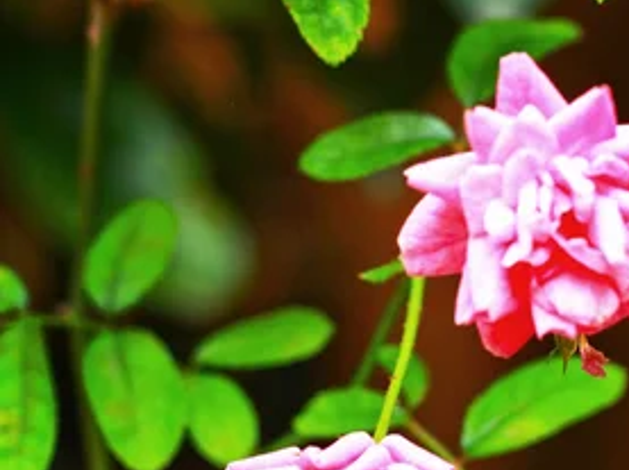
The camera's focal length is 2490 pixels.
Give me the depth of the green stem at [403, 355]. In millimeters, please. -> 380 mm, roughly.
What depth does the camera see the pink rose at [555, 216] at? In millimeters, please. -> Around 339 mm.
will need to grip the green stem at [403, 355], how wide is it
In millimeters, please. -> It measures about 2 mm.
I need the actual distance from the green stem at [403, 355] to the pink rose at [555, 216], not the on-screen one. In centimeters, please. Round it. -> 5 cm or so.
